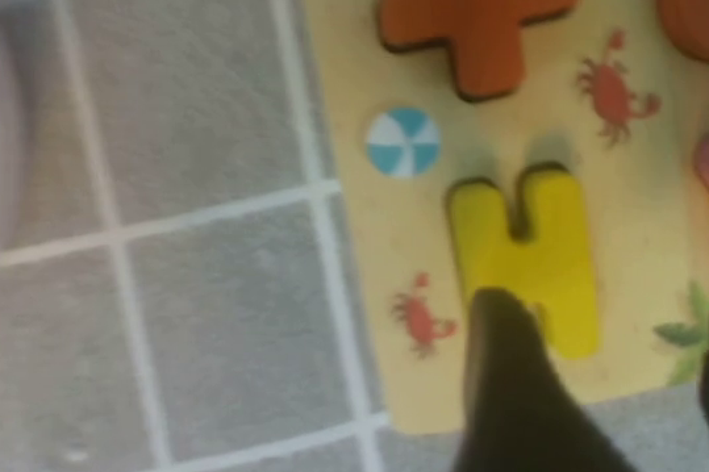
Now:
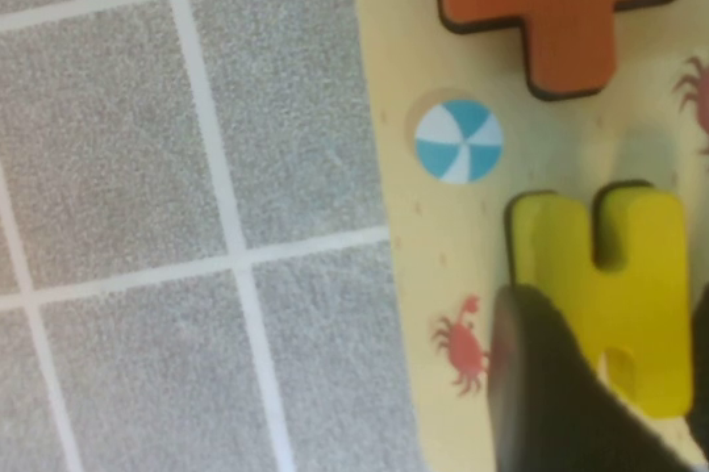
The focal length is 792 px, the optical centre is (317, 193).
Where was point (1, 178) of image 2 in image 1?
[93, 118]
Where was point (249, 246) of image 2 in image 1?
[325, 176]
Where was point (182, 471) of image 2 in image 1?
[259, 398]
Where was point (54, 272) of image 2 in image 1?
[141, 209]
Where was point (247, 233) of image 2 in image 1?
[324, 164]
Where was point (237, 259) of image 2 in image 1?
[314, 189]
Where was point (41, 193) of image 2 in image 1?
[131, 133]
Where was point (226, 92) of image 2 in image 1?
[307, 40]
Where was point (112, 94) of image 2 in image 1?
[203, 40]
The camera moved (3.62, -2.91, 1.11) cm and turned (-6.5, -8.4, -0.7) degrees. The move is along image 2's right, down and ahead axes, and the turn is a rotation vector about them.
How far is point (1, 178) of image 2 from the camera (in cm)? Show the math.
Match in image 1: (93, 118)
Lens distortion: small
Corrected for the turn = (93, 118) rotated by (6.5, 8.4, 0.7) degrees = (213, 27)
Parallax in x = 213 − 1 = 212 px
Pixels from centre = 213 − 317 = -104 px
Depth = (focal length × move right − pixels from centre × move ahead) ÷ parallax = (792 × 3.62 − (-104) × 1.11) ÷ 212 = (2867.04 − (-115.44)) ÷ 212 = 2982.48 ÷ 212 = 14.1 cm
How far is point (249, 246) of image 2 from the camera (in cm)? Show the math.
Match in image 1: (325, 176)
Lens distortion: small
Corrected for the turn = (325, 176) rotated by (6.5, 8.4, 0.7) degrees = (444, 85)
Parallax in x = 444 − 249 = 195 px
Pixels from centre = 444 − 317 = 127 px
Depth = (focal length × move right − pixels from centre × move ahead) ÷ parallax = (792 × 3.62 − 127 × 1.11) ÷ 195 = (2867.04 − 140.97) ÷ 195 = 2726.07 ÷ 195 = 14.0 cm
